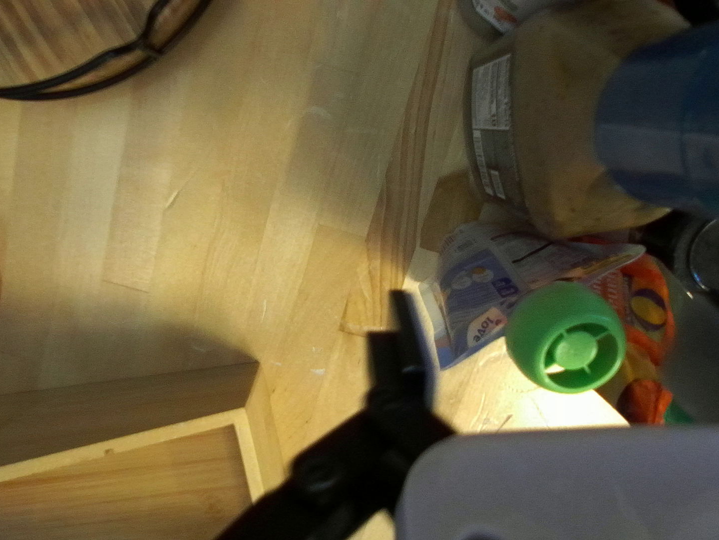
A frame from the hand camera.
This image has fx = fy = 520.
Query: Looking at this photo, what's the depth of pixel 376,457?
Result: about 10.2 centimeters
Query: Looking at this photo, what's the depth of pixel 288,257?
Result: about 29.7 centimeters
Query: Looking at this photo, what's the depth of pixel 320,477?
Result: about 9.5 centimeters
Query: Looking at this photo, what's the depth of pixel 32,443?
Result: about 25.2 centimeters
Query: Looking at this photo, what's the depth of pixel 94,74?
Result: about 25.0 centimeters
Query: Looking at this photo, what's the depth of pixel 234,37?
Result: about 26.7 centimeters
